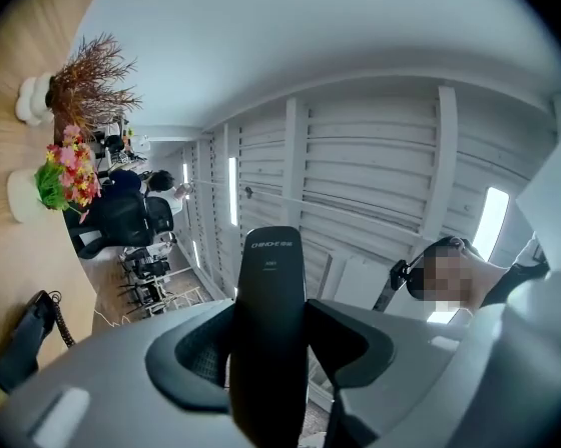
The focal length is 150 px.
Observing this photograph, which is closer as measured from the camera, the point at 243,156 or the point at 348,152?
the point at 348,152

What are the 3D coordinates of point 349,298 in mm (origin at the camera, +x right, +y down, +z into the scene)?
(883, 939, 1729)

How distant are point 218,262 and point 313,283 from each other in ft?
13.122

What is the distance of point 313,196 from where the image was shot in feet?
7.258

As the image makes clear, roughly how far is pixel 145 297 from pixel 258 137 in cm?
461.4

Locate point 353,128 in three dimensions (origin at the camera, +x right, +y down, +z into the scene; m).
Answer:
(0.888, -1.156, 1.591)

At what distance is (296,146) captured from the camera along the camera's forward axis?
1.897 metres

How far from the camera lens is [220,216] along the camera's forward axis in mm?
4418

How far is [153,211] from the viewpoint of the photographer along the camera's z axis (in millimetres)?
892

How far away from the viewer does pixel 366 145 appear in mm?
1550

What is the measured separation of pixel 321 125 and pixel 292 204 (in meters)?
1.183

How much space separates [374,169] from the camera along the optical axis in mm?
1563

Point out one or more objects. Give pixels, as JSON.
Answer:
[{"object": "handset", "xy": [267, 320]}]

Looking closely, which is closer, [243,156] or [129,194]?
[129,194]

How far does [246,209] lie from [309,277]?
6.589 feet

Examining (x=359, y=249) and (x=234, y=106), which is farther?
(x=234, y=106)

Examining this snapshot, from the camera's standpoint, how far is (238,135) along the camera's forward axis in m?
3.013

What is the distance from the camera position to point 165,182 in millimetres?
1166
